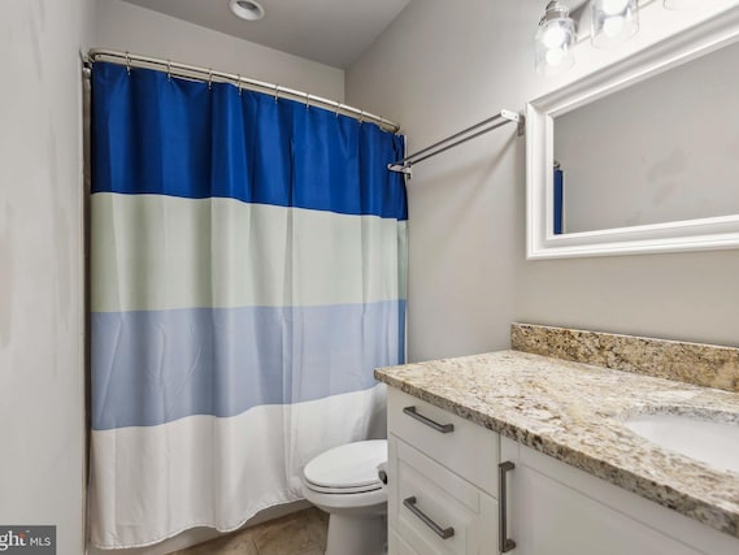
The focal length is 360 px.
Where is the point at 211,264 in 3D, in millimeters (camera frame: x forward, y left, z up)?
(1465, 629, 52)

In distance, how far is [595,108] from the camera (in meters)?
1.08

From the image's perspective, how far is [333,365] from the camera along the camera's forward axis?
171 centimetres

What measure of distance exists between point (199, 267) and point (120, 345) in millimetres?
385

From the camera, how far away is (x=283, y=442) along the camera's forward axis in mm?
1603

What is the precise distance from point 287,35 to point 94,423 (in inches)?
82.4

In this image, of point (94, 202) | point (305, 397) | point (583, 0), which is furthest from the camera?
point (305, 397)

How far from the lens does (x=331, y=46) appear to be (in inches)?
85.3

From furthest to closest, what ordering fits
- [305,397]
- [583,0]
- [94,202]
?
[305,397] > [94,202] > [583,0]

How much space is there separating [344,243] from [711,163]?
1.31 m

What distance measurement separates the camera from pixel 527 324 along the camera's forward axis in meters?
1.26

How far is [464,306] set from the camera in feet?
5.05

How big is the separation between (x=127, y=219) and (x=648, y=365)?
68.0 inches

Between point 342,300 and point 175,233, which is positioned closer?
point 175,233

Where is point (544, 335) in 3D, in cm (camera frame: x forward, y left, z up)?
(118, -58, -19)

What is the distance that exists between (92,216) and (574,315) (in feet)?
5.47

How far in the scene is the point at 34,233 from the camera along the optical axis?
732mm

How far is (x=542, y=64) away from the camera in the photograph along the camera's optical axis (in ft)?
3.63

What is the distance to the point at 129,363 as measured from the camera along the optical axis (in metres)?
1.36

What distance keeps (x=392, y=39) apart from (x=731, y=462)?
85.8 inches

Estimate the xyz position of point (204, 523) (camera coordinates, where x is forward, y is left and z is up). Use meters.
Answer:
(1.47, 0.66, -0.98)

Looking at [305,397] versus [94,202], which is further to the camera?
[305,397]
